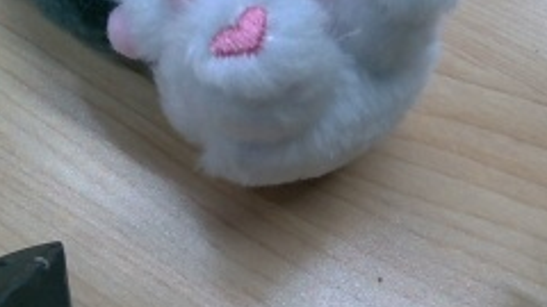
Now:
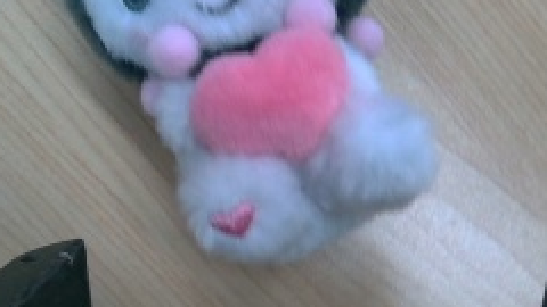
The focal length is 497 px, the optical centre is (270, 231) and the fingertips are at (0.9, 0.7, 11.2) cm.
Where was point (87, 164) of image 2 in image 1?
[57, 176]
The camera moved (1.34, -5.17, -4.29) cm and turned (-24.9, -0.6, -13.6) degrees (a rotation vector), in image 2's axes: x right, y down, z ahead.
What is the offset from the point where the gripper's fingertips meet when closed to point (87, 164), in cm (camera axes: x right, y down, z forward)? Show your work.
In image 1: (57, 176)
Lens distortion: small
Without the rotation = (57, 176) rotated by (24.9, 0.6, 13.6) degrees = (75, -129)
Disparity in y = -129 - 164 = -293 px
Pixels from centre = -129 - 231 = -360 px
Depth = (focal length × move down - pixels from centre × move ahead) / disparity = (497 × (-5.17) - (-360) × (-4.29)) / (-293) = (-2569.49 - 1544.4) / (-293) = -4113.89 / (-293) = 14.0 cm
Right of the camera = (x - centre x) × depth / focal length = (87 - 270) × 14.0 / 497 = -5.2 cm
Down from the camera = (y - centre y) × depth / focal length = (164 - 231) × 14.0 / 497 = -1.9 cm
Offset = (right, down, depth) - fingertips = (-5.2, -1.9, 14.0) - (0.9, 0.7, 11.2) = (-6.1, -2.6, 2.8) cm
Would closing now pinch that exact spot? no
